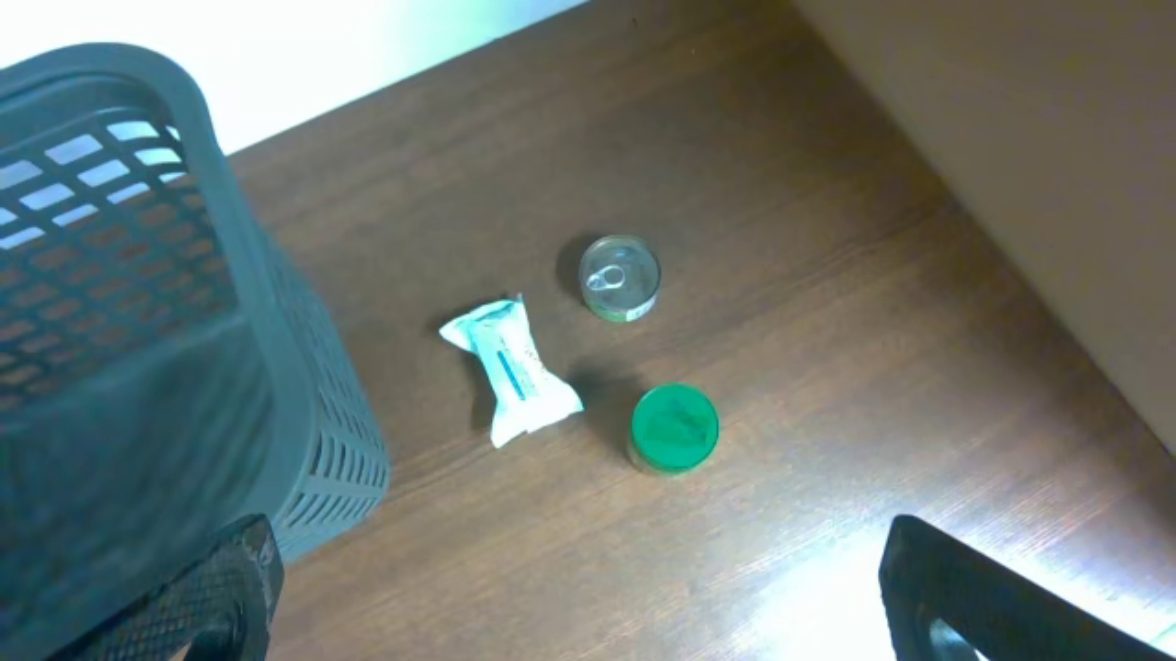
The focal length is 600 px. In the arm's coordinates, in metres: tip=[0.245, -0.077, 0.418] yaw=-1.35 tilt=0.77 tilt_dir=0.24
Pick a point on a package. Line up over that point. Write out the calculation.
Package: pixel (487, 331)
Where the gripper would land: (591, 542)
Gap right in the picture ≈ -0.092 m
Gap up in the picture ≈ 0.173 m
Picture right, in the arm's axes = (cos(yaw), sin(yaw)) = (cos(-1.35), sin(-1.35)) = (0.219, -0.976)
Picture up, in the arm's axes = (-sin(yaw), cos(yaw)) = (0.976, 0.219)
Move = gap right × picture right + gap up × picture up = -0.092 × (0.219, -0.976) + 0.173 × (0.976, 0.219) = (0.149, 0.128) m
Goal = tip + move = (0.245, -0.077) + (0.149, 0.128) = (0.394, 0.051) m
Length of the move = √(0.149² + 0.128²) = 0.196 m
Lined up already (within 0.02 m)? 0.196 ≥ 0.02, so no
